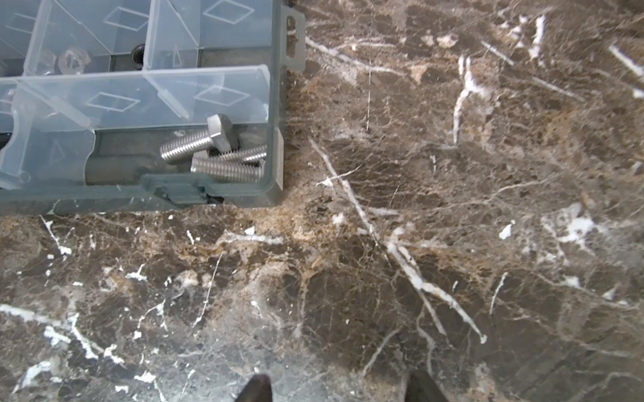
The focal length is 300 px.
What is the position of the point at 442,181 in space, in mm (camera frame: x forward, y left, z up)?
(209, -85, 12)

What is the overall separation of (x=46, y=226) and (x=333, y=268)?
0.681 ft

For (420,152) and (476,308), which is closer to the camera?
(476,308)

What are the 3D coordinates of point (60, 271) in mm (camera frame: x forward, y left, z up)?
(219, 179, -46)

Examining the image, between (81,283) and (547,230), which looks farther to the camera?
(81,283)

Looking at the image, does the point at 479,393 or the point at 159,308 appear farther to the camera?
the point at 159,308

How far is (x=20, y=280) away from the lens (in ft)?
0.721

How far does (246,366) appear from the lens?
18.9 cm

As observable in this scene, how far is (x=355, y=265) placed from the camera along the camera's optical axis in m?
0.200

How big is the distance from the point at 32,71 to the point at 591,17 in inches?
15.53

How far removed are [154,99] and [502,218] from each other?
241 millimetres

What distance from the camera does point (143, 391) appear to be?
192 millimetres

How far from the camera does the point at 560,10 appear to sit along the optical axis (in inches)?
9.38

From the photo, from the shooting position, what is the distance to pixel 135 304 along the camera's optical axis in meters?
0.207

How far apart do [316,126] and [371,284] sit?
11.5 centimetres

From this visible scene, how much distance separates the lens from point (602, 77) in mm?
219

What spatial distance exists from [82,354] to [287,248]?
0.146m

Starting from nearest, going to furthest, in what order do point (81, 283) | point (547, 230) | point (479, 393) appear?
point (479, 393) < point (547, 230) < point (81, 283)

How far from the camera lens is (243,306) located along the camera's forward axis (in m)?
0.200

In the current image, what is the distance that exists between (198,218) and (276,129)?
3.44 inches

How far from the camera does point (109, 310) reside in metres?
0.208

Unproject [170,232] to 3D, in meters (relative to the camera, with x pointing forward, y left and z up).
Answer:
(0.219, 0.105, -0.021)

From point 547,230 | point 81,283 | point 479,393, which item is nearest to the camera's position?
point 479,393
